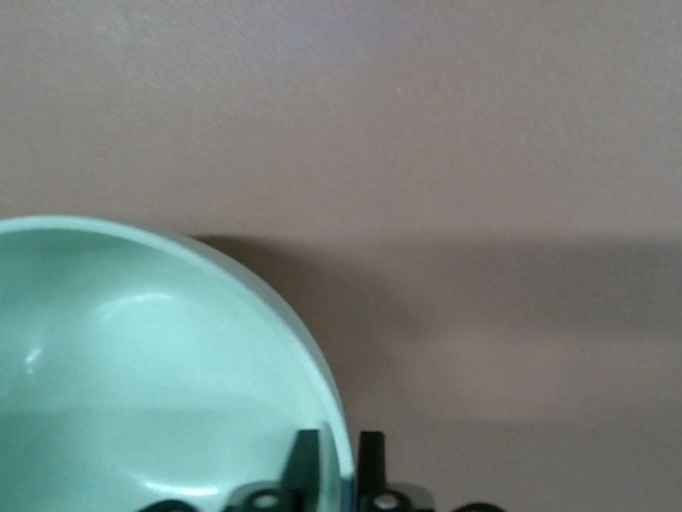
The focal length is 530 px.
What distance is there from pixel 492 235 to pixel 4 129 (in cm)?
16.6

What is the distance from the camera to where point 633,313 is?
16.7 cm

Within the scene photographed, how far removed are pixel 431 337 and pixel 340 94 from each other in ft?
0.28

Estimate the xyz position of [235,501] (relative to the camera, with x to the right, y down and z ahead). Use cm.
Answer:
(-2.4, 5.6, 11.9)

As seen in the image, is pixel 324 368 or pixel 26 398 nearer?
pixel 324 368

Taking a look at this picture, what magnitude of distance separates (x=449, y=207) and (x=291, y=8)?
7.8cm

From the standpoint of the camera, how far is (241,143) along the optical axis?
174 millimetres

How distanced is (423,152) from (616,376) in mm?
101

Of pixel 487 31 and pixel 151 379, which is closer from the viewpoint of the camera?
pixel 487 31

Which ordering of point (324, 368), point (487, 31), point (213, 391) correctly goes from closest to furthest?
1. point (324, 368)
2. point (487, 31)
3. point (213, 391)

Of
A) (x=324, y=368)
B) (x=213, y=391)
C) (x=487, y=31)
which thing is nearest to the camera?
(x=324, y=368)

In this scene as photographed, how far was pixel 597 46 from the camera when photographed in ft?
0.51

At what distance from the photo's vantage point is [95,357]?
0.583ft

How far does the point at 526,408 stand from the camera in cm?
17.8

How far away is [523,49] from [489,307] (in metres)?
0.08

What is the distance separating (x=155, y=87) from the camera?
0.17 meters

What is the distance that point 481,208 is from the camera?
168mm

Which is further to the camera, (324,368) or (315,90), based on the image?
(315,90)

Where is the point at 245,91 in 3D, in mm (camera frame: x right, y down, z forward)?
(-30, -52, 171)

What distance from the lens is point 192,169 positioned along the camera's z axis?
0.583ft

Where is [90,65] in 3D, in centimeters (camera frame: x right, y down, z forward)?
(-8.0, -6.1, 17.6)

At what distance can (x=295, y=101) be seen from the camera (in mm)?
169

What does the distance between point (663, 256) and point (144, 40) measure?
180 mm
